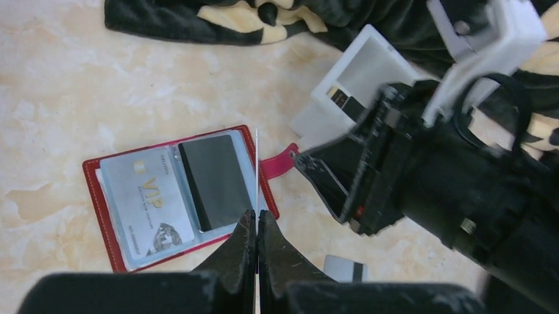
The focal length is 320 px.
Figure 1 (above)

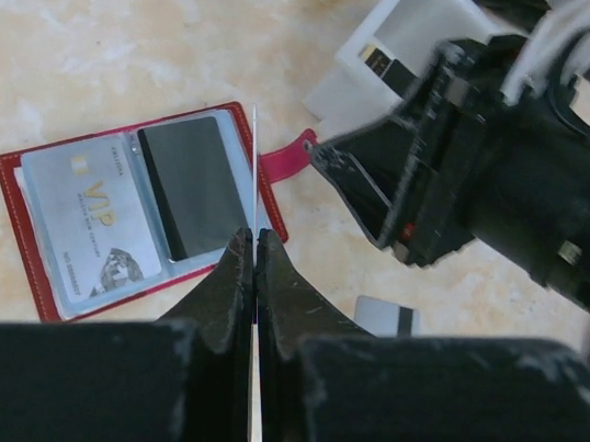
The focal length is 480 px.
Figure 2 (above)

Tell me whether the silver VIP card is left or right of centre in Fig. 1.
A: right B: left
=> B
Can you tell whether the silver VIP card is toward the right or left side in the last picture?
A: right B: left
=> B
